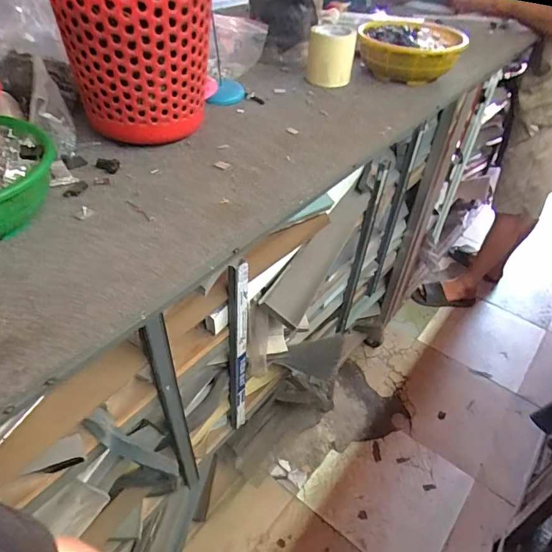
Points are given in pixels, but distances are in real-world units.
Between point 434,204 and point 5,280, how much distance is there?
1.171 meters

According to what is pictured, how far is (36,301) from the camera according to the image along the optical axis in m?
0.439

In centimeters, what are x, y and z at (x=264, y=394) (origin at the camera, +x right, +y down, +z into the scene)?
(-2.6, 27.6, 101.6)

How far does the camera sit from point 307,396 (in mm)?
1224

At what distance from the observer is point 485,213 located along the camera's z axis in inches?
81.39

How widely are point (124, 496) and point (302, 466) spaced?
0.702m

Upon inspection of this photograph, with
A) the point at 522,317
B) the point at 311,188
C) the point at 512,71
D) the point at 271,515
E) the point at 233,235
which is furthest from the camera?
the point at 522,317

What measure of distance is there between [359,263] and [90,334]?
2.471ft

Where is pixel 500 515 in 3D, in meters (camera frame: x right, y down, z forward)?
(0.647, 0.690, 1.252)

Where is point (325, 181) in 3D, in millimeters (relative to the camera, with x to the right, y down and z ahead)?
(71, -134, 631)

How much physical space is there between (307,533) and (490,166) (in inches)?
58.46

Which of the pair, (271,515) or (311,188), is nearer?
(311,188)

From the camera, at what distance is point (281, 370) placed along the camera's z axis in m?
0.978

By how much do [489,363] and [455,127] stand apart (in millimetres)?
940

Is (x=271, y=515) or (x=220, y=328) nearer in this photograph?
(x=220, y=328)

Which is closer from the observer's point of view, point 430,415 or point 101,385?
point 101,385

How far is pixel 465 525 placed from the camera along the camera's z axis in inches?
48.67

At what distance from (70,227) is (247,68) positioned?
1.734 ft

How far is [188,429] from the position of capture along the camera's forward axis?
786mm

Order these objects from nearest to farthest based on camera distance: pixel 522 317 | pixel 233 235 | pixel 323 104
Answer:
pixel 233 235 < pixel 323 104 < pixel 522 317

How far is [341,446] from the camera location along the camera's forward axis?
138.8 centimetres

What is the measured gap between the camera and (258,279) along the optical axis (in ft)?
2.421

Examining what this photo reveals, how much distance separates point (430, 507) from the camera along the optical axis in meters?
1.248
